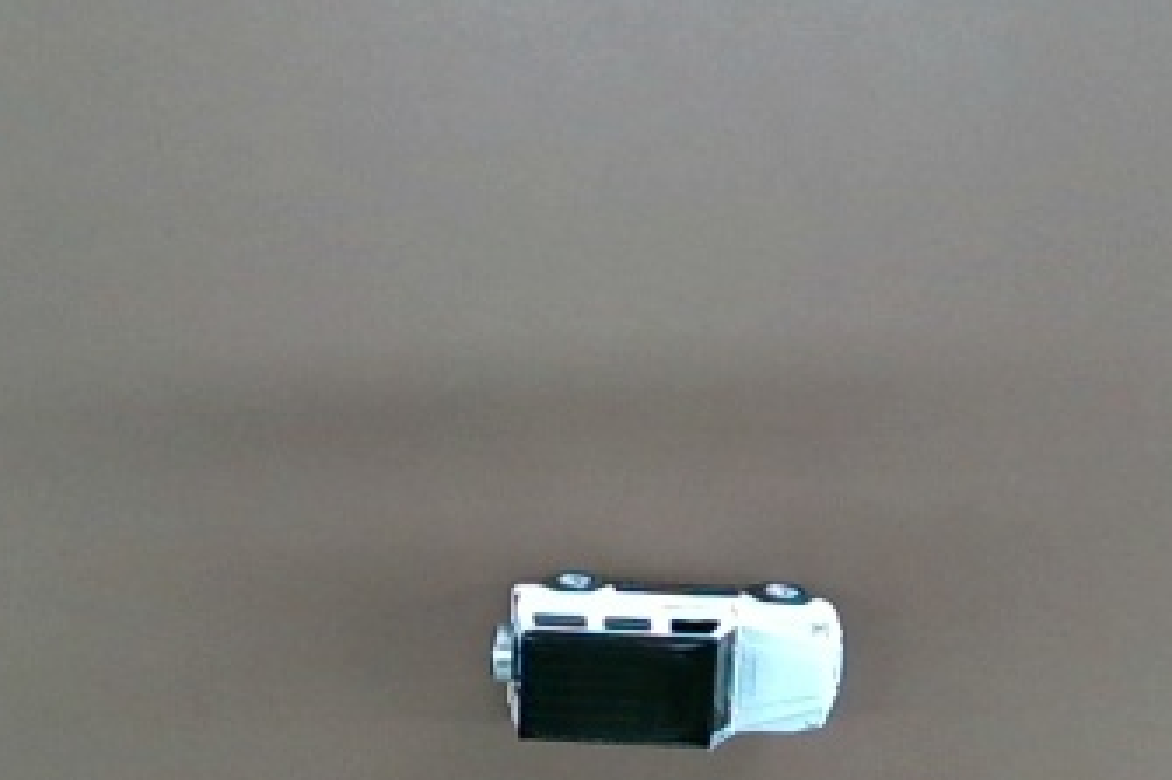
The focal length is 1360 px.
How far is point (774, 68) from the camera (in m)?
0.51
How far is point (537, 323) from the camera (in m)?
0.52
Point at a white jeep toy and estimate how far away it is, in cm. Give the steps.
Location: (603, 659)
Edge pixels: (494, 652), (840, 668)
Apparent span = sqrt((840 - 494)**2 + (668 - 652)**2) = 346 px
Actual span ~ 13.0 cm
Distance = focal length * actual span / apparent span = 1360 * 13.0 / 346 = 51.1 cm
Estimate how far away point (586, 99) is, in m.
0.51
